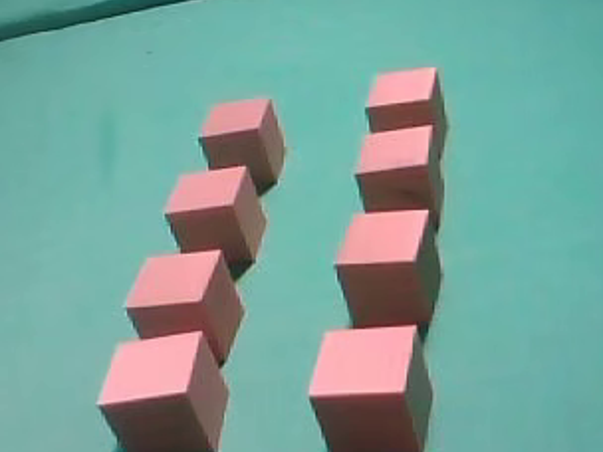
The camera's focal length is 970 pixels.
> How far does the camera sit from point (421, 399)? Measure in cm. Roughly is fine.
29
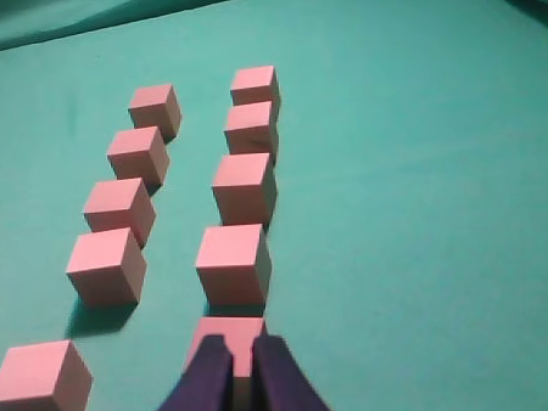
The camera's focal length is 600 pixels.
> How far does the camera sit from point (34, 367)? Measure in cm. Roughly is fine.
26
